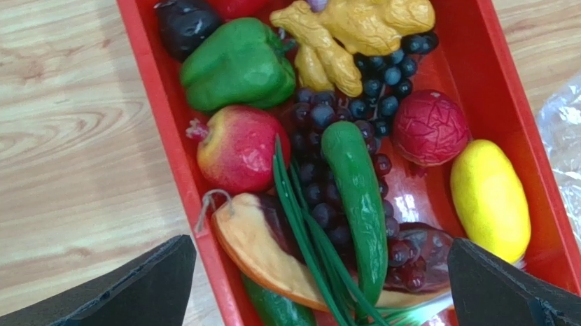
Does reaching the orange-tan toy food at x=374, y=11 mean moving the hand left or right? I'd say right.
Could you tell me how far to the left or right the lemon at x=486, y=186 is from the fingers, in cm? Around 13.9 cm right.
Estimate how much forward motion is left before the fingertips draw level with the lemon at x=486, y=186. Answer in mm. Approx. 172 mm.
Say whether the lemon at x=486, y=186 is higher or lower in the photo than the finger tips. In the photo, the lemon at x=486, y=186 appears higher than the finger tips.
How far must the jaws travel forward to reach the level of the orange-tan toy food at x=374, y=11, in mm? Approximately 268 mm.
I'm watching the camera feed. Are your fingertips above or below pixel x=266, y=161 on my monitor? The fingertips appear below pixel x=266, y=161 in the photo.
